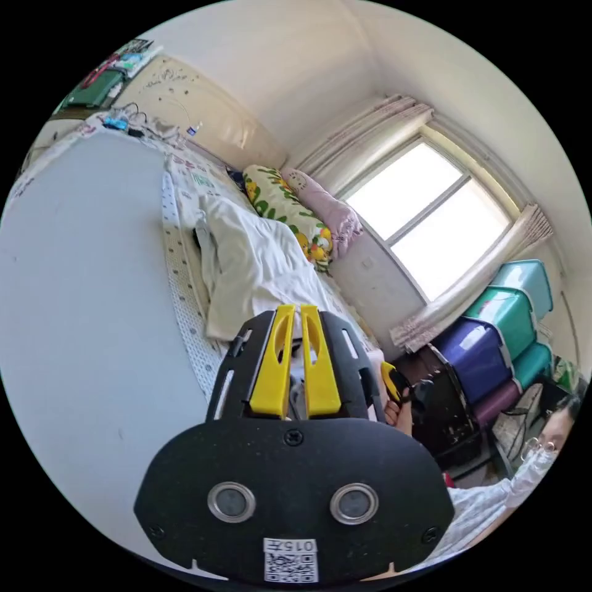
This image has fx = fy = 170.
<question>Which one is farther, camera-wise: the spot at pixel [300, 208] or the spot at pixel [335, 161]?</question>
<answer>The spot at pixel [335, 161].</answer>
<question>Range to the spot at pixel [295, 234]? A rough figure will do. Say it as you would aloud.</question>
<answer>Ninety-four centimetres.</answer>
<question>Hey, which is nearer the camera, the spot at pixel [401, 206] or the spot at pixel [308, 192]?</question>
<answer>The spot at pixel [308, 192].</answer>
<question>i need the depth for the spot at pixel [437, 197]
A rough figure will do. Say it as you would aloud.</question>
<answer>One hundred fifteen centimetres.</answer>
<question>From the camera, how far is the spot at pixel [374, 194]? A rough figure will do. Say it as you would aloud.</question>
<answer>One hundred forty-five centimetres.</answer>
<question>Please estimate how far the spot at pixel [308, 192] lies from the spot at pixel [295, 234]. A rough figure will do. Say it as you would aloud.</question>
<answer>Forty-two centimetres.</answer>
